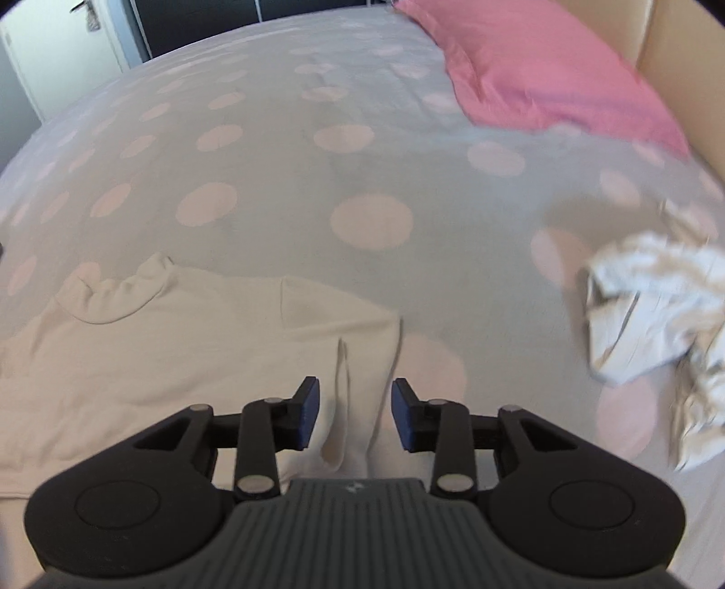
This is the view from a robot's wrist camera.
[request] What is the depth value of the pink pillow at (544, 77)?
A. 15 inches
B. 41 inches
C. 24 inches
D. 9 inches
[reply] A
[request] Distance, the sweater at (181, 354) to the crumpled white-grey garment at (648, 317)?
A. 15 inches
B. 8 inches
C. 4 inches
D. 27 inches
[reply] A
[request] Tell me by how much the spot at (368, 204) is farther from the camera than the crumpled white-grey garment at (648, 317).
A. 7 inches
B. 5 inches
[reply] B
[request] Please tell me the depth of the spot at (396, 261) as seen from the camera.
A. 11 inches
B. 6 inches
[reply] A
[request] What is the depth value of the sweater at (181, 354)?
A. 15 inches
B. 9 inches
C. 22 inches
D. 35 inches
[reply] B
